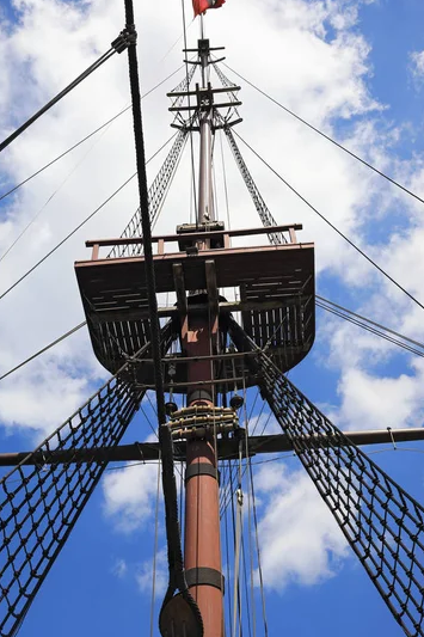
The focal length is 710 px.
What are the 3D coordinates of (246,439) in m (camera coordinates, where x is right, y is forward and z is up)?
(0.35, 7.10, -1.21)

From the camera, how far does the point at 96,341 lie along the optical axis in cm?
969

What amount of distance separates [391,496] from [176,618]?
291cm

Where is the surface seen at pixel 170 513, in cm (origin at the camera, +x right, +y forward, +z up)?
(-23, 392, -108)

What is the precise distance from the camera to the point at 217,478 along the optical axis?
23.5 ft

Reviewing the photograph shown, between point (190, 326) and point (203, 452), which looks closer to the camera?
point (203, 452)

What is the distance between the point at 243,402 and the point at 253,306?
6.28 ft

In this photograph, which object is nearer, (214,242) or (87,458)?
(87,458)

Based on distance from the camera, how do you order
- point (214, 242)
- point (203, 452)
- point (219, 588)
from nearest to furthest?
point (219, 588)
point (203, 452)
point (214, 242)

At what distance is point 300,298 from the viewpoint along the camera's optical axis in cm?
917

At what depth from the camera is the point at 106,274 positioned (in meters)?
8.82

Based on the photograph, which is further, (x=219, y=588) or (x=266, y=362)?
(x=266, y=362)

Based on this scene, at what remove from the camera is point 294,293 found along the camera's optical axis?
9.16 meters

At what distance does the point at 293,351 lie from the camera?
995cm

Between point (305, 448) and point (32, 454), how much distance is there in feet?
9.59

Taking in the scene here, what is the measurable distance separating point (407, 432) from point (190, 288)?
3334 millimetres

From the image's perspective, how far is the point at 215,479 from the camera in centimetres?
700

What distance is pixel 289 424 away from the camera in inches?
324

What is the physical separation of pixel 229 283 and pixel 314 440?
7.74 feet

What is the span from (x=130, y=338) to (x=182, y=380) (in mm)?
1052

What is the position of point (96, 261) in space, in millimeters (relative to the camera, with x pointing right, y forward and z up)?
(-1451, 8812, 718)

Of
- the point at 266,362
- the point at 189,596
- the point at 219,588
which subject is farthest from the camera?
the point at 266,362

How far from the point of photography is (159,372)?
12.6 ft
